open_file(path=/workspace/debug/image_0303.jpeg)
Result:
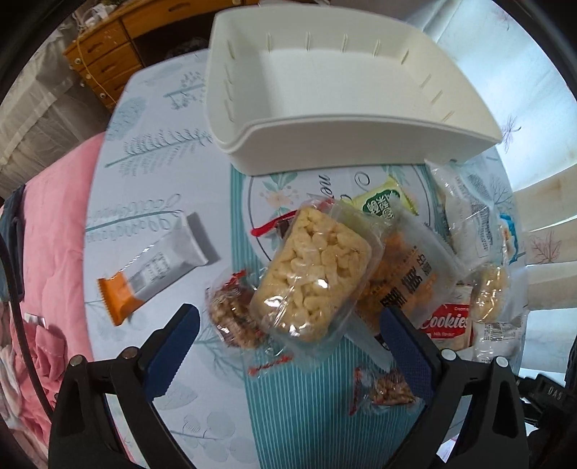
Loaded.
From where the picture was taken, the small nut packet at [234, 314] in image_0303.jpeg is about 0.16 meters away.
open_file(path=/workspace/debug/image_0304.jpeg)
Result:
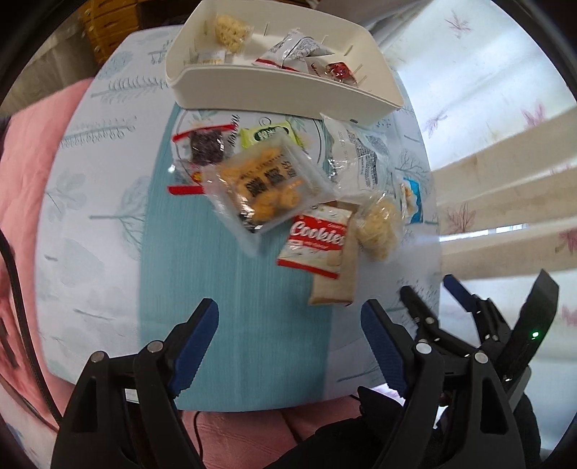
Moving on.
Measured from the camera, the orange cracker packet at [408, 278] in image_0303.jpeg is 0.15 meters away.
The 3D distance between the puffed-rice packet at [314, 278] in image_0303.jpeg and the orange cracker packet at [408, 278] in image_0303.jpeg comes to 0.07 meters.
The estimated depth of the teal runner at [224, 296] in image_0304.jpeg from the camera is 0.23 meters.
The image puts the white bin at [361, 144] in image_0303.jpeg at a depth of 0.16 meters.
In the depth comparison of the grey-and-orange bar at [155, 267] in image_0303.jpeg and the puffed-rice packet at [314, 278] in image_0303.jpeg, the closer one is the puffed-rice packet.
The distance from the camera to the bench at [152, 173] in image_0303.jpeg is 0.20 meters.
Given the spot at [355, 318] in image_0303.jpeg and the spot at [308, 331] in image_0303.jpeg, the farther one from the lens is the spot at [355, 318] in image_0303.jpeg.
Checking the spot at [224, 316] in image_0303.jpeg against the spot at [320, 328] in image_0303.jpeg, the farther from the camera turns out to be the spot at [224, 316] in image_0303.jpeg.
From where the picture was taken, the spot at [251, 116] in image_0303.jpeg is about 0.22 meters away.
